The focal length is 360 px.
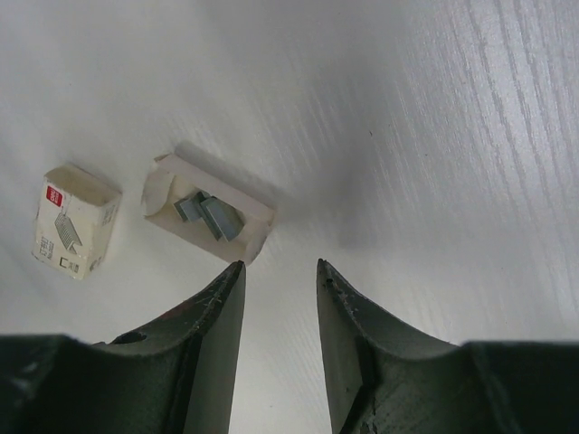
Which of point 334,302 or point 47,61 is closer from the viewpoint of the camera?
point 334,302

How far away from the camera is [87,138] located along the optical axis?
0.543 ft

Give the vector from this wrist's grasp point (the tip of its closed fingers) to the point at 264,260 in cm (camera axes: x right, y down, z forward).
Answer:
(-0.8, 0.0, 2.3)

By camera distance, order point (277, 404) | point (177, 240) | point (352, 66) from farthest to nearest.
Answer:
1. point (277, 404)
2. point (177, 240)
3. point (352, 66)

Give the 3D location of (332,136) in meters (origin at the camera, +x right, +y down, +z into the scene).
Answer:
(0.016, -0.032, 0.136)

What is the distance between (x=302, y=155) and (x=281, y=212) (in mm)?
28

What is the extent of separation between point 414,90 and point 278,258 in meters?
0.09

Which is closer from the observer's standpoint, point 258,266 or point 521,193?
point 521,193

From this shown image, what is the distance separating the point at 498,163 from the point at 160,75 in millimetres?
133

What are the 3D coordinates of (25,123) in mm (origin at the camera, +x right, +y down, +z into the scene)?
(-129, -47, 171)

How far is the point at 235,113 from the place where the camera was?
141mm

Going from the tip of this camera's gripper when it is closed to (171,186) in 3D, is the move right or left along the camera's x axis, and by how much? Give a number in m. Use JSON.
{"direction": "left", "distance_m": 0.051}

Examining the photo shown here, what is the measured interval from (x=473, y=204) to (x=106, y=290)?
205 mm

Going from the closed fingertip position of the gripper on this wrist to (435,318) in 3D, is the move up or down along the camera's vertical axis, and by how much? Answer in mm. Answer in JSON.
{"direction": "down", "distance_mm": 26}

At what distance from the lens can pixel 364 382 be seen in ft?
0.20

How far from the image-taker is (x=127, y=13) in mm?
133

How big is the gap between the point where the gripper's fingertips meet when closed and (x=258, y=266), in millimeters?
29

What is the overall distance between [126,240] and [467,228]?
16.7 cm

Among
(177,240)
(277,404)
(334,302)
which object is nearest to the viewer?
(334,302)

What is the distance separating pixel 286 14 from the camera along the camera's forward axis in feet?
0.39

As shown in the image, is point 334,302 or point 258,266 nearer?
point 334,302

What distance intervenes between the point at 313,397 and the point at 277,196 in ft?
0.43

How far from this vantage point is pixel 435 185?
134 millimetres

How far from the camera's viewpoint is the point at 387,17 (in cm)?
11.3

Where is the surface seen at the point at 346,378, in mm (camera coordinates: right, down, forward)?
(12, 35, 78)

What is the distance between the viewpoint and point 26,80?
0.16m

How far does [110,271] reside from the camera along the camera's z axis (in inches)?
8.10
